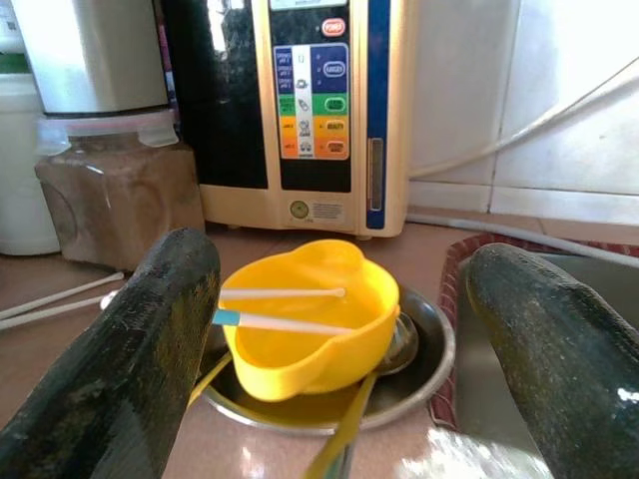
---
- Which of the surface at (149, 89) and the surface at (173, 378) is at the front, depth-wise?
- The surface at (173, 378).
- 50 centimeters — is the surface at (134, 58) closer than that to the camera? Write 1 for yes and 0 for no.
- 1
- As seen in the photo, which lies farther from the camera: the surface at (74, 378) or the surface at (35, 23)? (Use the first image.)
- The surface at (35, 23).
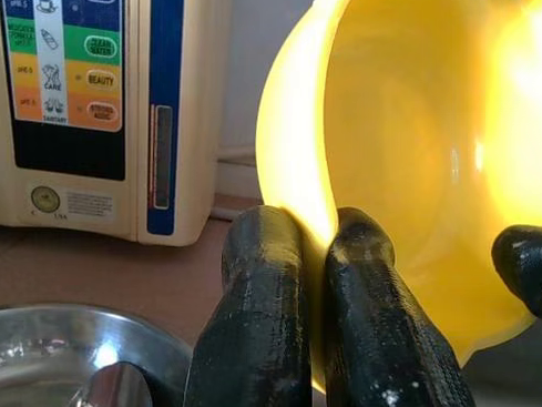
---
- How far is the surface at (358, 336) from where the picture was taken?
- 6.3 centimeters.
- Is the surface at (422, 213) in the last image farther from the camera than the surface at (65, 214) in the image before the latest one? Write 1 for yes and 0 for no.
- 0
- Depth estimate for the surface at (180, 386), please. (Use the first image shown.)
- 7.5 centimeters.
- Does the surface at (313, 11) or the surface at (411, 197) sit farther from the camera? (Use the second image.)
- The surface at (411, 197).
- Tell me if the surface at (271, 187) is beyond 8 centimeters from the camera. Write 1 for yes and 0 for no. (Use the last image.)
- 1
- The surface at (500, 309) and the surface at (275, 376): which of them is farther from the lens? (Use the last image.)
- The surface at (500, 309).
